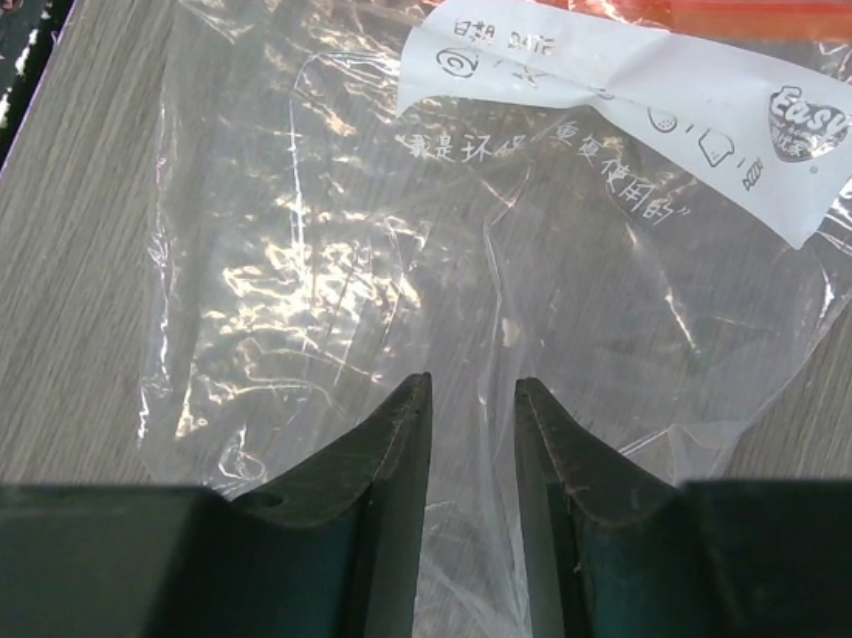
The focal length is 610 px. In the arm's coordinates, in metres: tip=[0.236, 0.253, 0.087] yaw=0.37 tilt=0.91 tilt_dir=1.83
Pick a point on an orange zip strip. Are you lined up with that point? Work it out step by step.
Orange zip strip: pixel (710, 19)
Going straight down, the gripper lands at: (446, 371)
Gap right in the image ≈ 0.103 m
Gap up in the image ≈ 0.136 m
Image right, in the arm's axes = (cos(yaw), sin(yaw)) = (cos(0.37), sin(0.37)) = (0.932, 0.362)
Image up, in the arm's axes = (-sin(yaw), cos(yaw)) = (-0.362, 0.932)
Move = gap right × image right + gap up × image up = 0.103 × (0.932, 0.362) + 0.136 × (-0.362, 0.932) = (0.047, 0.164) m
Goal = tip + move = (0.236, 0.253) + (0.047, 0.164) = (0.283, 0.417) m
Length of the move = √(0.047² + 0.164²) = 0.171 m
Lined up (within 0.02 m)? 0.171 ≥ 0.02, so no
